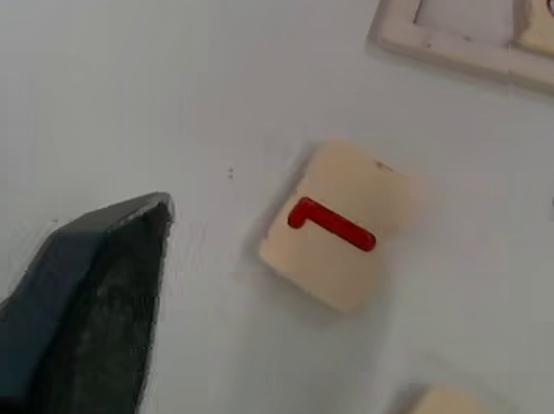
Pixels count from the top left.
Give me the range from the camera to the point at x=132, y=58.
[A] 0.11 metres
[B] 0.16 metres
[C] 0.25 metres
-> [B] 0.16 metres
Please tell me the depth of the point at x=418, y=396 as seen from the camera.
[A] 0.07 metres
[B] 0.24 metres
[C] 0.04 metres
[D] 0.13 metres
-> [D] 0.13 metres
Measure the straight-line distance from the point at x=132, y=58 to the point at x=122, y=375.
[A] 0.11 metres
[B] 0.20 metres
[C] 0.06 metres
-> [A] 0.11 metres
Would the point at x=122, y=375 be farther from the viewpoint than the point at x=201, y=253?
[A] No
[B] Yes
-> [A] No
